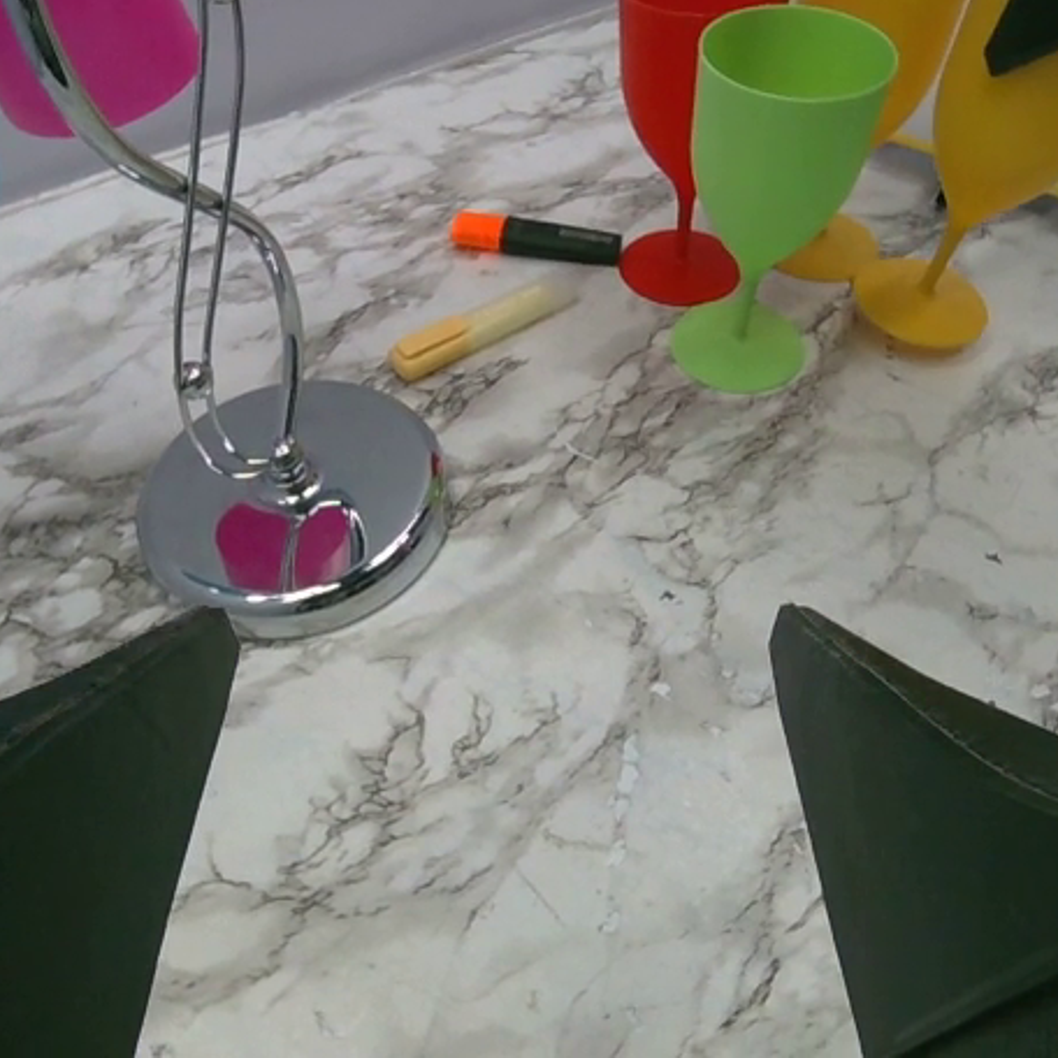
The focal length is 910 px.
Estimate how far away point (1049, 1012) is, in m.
0.07
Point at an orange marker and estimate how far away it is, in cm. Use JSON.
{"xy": [518, 235], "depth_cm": 55.7}
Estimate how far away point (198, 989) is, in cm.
31.1
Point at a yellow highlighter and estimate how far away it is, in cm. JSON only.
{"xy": [455, 337], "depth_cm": 49.9}
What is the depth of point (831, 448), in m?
0.46
